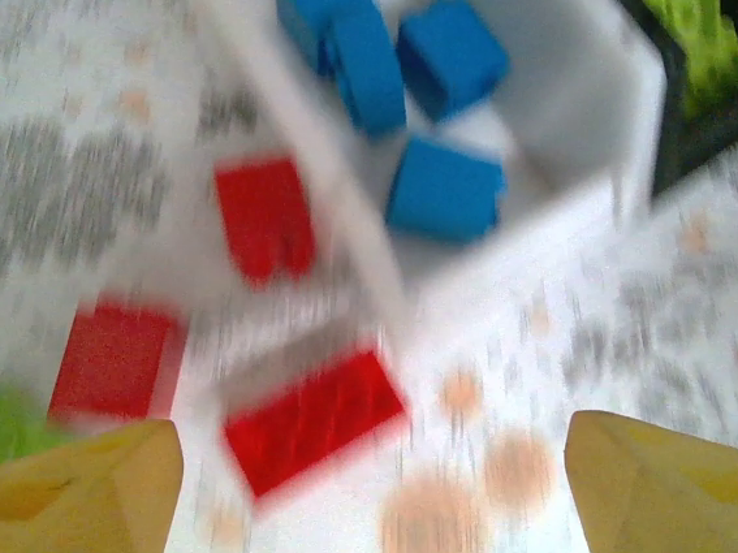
If the red lego located at (264,210) were picked up and set down at the lime green lego located at (4,430), it would have traveled across the image to the left.
On the horizontal axis of the image, the gripper is positioned relative to the blue brick located at (453,63) on the left.
